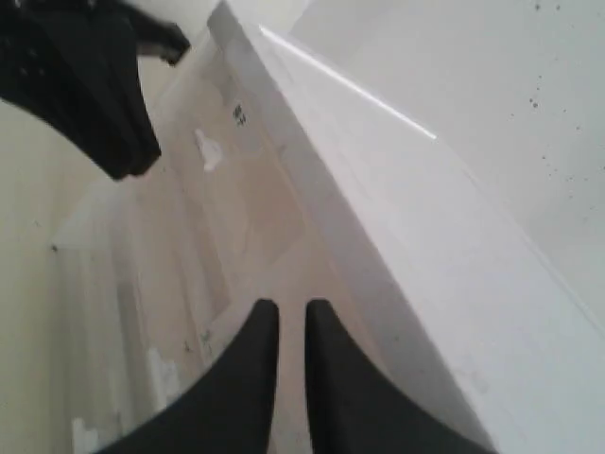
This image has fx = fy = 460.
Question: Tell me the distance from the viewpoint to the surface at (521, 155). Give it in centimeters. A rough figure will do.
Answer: Close to 56 cm.

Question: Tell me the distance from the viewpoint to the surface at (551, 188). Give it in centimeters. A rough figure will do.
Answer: Close to 53 cm.

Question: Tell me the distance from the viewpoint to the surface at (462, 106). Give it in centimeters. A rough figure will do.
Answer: Close to 62 cm.

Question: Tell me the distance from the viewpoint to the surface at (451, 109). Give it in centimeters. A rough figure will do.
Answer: Close to 63 cm.

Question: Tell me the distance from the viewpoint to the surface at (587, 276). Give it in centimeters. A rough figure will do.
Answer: Close to 50 cm.

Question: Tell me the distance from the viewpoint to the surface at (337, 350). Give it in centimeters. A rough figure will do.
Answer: Close to 9 cm.

